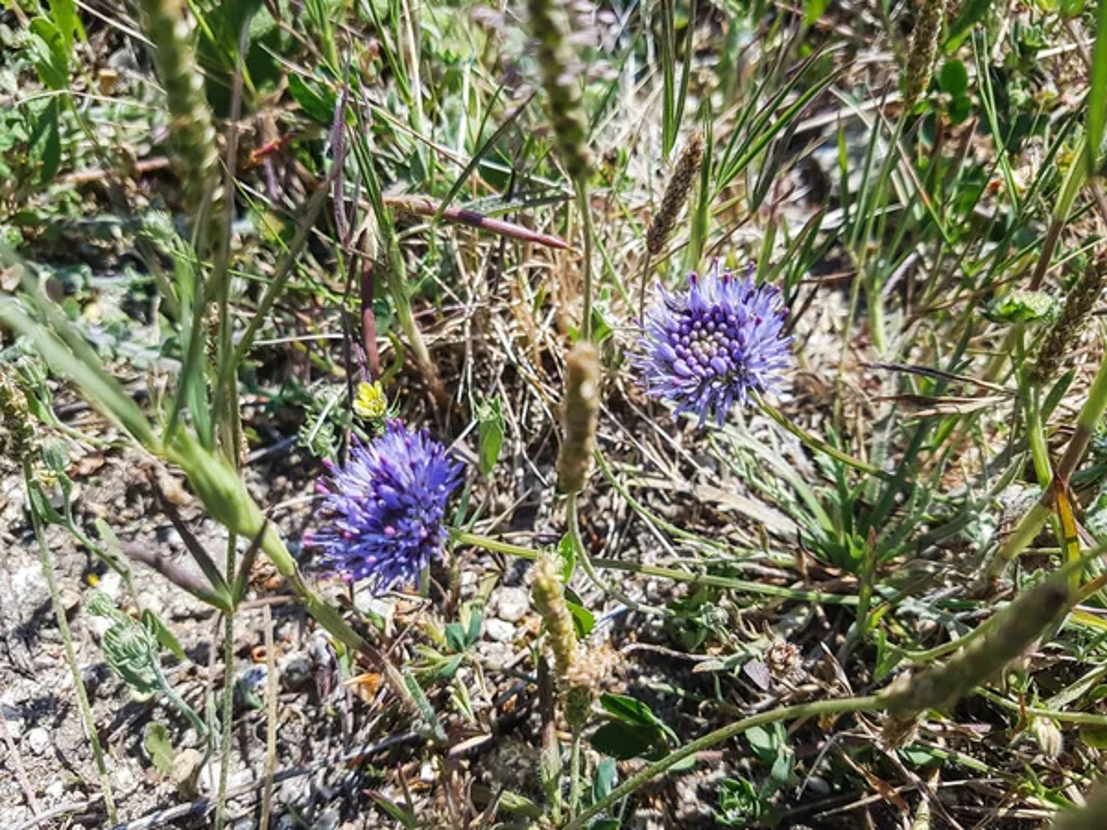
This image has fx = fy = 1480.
<question>Let me know the length of the brown seed spike at [580, 417]. Give it in millimeters. Just the number.</question>
<answer>20</answer>
<question>Grasp planning: width of the brown seed spike at [580, 417], in millimeters? Just the number.</question>
<answer>4</answer>
<question>Would you say the purple flower head at [386, 509] is wider than 58 mm?</question>
<answer>Nope</answer>
